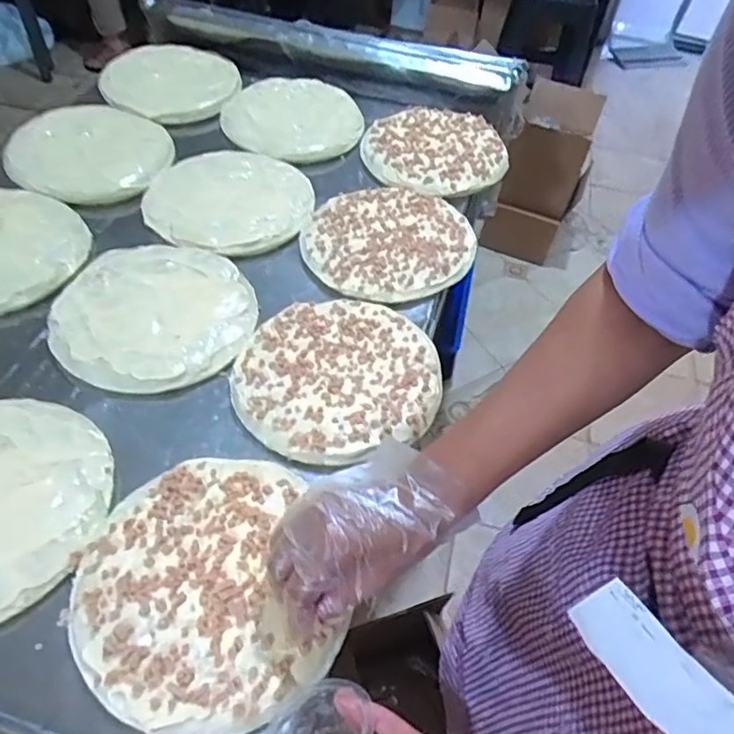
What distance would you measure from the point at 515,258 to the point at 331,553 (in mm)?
1686

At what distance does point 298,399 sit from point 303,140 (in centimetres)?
44.4

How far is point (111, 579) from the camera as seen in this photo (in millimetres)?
414

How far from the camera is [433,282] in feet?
2.137

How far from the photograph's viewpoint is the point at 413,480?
39.2cm

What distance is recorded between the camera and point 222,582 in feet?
1.376

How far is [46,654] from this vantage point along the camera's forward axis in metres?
0.397

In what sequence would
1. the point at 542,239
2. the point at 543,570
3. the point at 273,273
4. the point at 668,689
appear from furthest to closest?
the point at 542,239, the point at 273,273, the point at 543,570, the point at 668,689

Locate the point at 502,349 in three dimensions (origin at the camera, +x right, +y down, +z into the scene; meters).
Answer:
(0.375, -0.050, 1.613)

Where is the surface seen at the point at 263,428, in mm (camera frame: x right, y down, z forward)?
(-91, 55, 515)

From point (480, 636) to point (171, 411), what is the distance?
1.191 feet

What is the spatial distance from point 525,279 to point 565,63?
1.213m

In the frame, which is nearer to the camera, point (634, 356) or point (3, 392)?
point (634, 356)

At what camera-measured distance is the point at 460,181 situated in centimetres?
77.0

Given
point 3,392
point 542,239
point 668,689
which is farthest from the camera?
point 542,239

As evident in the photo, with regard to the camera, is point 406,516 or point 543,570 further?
point 543,570

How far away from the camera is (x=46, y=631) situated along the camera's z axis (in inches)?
15.90

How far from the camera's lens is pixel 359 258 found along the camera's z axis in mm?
669

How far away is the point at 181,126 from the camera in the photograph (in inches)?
32.74

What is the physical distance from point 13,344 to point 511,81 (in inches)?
30.37

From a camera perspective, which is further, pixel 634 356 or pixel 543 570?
pixel 543 570

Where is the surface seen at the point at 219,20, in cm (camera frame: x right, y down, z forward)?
(-22.4, -52.8, 88.8)

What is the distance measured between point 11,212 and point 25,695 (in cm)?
49.6
